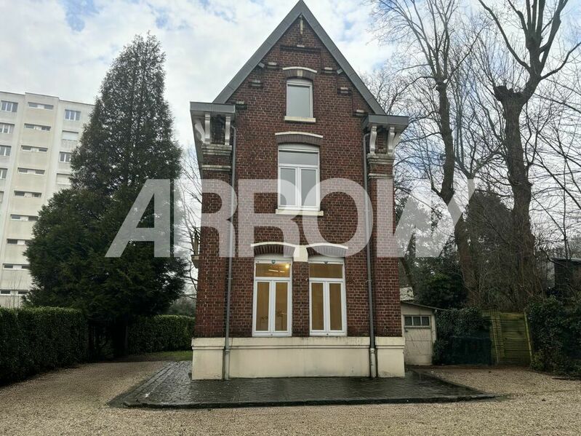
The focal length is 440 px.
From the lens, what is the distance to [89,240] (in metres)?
18.8

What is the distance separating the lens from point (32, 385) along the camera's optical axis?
10.6m

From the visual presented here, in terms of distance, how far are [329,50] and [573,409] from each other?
1057cm

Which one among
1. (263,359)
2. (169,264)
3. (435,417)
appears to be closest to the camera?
(435,417)

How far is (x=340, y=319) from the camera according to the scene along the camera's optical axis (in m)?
11.6

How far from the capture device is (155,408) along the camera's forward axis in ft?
25.1

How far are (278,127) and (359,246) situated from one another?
3.99 metres

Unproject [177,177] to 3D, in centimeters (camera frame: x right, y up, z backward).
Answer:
(-575, 206, -2252)

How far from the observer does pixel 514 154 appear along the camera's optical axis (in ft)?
48.1

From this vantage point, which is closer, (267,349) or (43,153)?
(267,349)

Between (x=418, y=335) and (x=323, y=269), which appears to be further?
(x=418, y=335)

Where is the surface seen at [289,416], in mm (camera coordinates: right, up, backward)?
(-23, -3161, -7074)

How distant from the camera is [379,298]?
11584 millimetres

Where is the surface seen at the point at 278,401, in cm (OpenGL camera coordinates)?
(-21, -329, -798)

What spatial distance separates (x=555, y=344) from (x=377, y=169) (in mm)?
7124

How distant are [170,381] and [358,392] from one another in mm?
4516

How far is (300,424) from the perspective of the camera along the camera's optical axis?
6566mm

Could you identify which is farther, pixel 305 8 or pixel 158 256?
pixel 158 256

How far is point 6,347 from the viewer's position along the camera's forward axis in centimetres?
1033

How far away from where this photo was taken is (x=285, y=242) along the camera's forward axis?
11.5 meters

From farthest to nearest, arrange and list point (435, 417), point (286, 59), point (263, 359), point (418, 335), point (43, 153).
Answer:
1. point (43, 153)
2. point (418, 335)
3. point (286, 59)
4. point (263, 359)
5. point (435, 417)

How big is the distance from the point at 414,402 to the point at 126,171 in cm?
1760

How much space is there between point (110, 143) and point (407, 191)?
15.9 m
